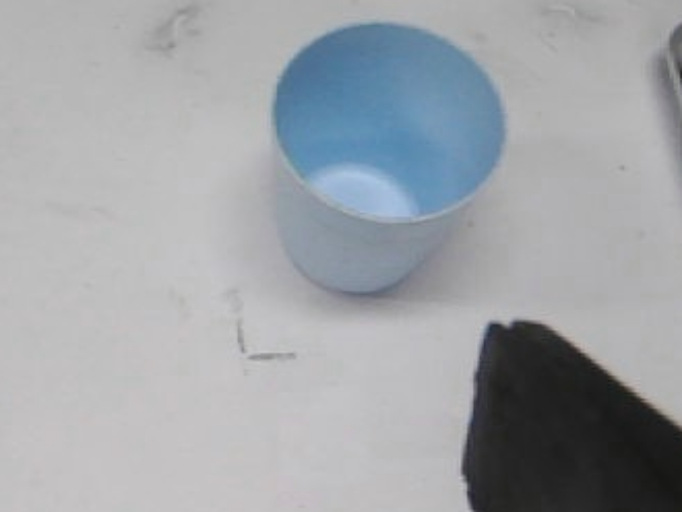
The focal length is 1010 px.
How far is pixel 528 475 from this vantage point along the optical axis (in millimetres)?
103

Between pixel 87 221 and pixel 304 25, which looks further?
pixel 304 25

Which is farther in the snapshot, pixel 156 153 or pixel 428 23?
pixel 428 23

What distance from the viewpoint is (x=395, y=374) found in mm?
374

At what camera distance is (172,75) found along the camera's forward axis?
1.363ft

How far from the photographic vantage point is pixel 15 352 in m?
0.357

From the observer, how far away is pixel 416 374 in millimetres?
375

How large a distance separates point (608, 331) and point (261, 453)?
0.448 feet

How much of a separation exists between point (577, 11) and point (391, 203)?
0.133 meters

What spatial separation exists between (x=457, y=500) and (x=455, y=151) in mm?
118

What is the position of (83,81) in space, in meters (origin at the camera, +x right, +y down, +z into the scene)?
(-0.106, -0.072, 0.408)

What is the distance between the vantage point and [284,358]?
371mm

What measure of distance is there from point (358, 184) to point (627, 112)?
0.396ft

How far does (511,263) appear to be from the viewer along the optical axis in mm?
399

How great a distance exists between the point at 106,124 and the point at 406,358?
15.0cm

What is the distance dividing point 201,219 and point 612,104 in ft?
0.594

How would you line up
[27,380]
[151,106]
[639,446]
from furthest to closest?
[151,106]
[27,380]
[639,446]

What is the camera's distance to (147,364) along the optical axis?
36.2 centimetres

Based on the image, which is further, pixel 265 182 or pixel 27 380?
pixel 265 182

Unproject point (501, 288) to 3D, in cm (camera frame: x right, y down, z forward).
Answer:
(6.0, 1.2, 39.4)

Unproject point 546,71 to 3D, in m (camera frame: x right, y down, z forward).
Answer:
(0.088, -0.079, 0.439)

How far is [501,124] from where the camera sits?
12.95 inches

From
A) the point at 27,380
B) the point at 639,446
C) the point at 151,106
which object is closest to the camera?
the point at 639,446
